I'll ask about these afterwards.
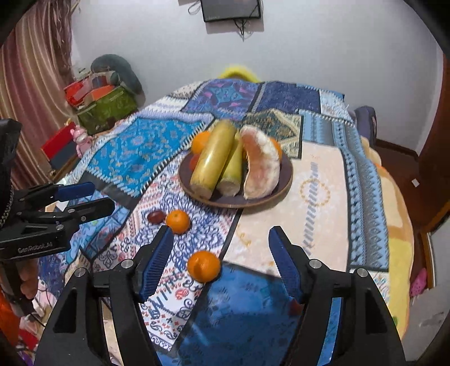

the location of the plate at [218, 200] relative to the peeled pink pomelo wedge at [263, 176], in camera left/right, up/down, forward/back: 6 centimetres left, 3 centimetres down and 1 centimetre forward
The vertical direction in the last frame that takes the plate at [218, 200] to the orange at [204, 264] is down.
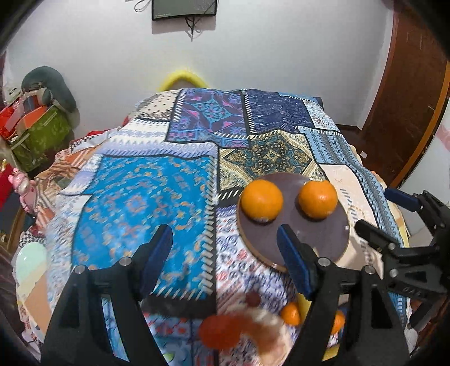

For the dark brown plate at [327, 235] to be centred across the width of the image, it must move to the left.
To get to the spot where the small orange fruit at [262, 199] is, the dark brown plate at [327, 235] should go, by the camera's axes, 11 centimetres left, 6 centimetres up and 0 centimetres back.
